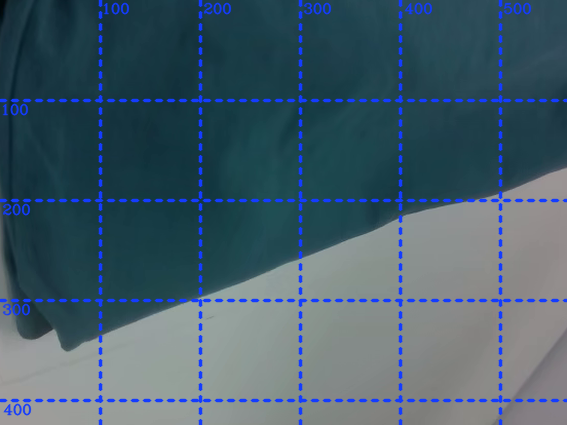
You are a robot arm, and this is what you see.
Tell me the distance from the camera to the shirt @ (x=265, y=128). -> 12.7 inches
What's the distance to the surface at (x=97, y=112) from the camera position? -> 10.1 inches
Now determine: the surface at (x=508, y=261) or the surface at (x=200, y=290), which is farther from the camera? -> the surface at (x=508, y=261)
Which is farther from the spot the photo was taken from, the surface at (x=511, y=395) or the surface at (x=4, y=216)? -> the surface at (x=511, y=395)
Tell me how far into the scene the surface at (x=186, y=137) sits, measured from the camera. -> 11.6 inches
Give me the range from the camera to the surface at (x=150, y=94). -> 10.5 inches
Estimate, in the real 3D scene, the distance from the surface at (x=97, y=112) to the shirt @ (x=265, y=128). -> 3.7 inches
